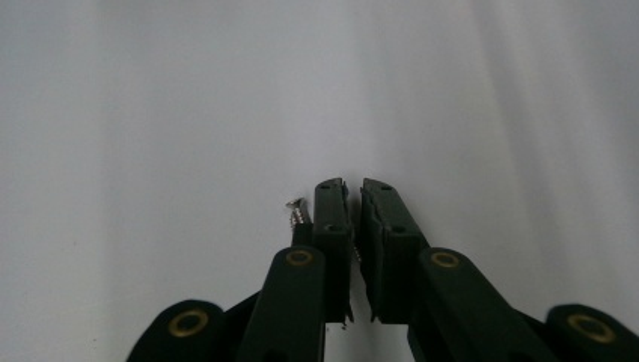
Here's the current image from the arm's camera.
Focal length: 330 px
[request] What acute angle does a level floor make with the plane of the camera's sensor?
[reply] 12 deg
